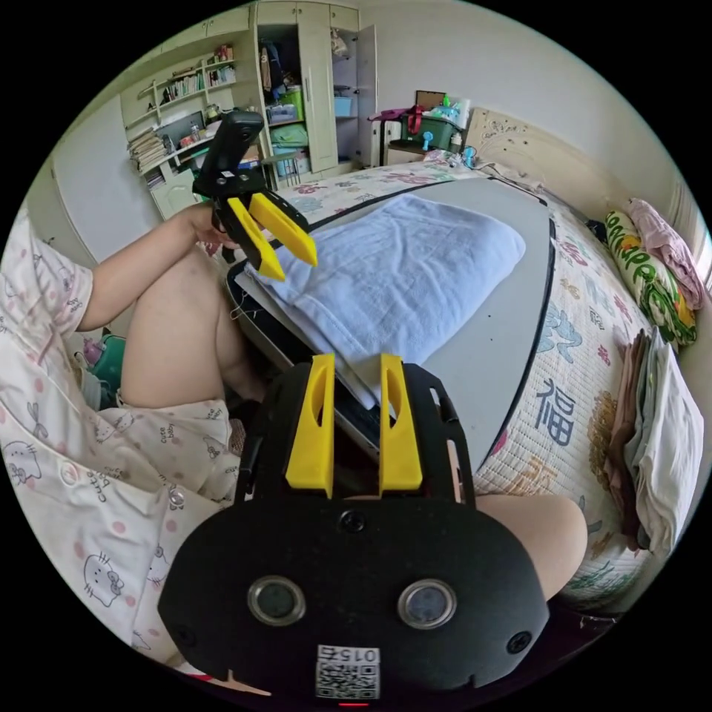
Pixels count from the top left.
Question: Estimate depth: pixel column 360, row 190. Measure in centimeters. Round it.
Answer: 60 centimeters

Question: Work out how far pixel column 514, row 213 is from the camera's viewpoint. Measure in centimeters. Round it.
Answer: 53 centimeters

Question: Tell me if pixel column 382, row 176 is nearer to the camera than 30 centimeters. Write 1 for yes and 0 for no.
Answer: 0

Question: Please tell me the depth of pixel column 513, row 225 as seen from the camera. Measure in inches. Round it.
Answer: 18 inches

